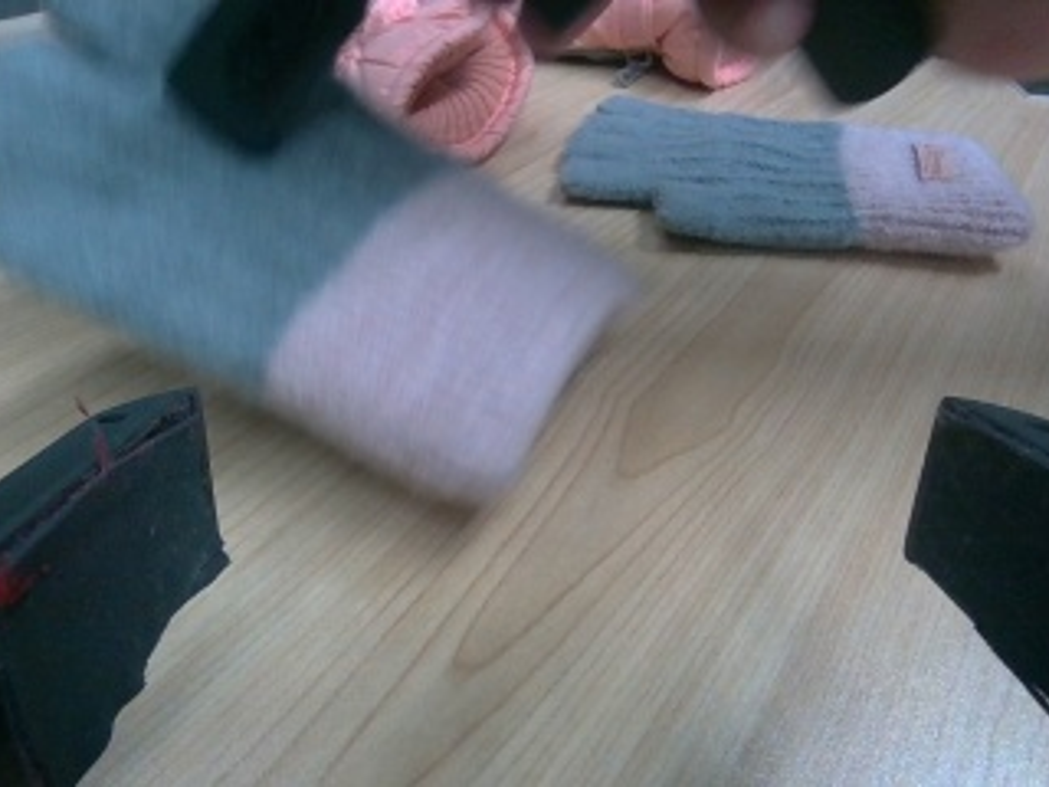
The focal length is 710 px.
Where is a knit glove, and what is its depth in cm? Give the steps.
Pixel: (749, 181)
Edge pixels: (566, 157), (1028, 211)
Span in the image = sqrt((1028 - 566)**2 + (211 - 157)**2) = 465 px
Physical span ~ 15.4 cm
Depth = focal length * physical span / span in the image = 710 * 15.4 / 465 = 23.5 cm
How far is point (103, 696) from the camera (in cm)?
7.0
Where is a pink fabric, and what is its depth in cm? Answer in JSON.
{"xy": [434, 60], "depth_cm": 24.6}
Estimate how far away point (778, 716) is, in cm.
12.4
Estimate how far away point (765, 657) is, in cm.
13.2
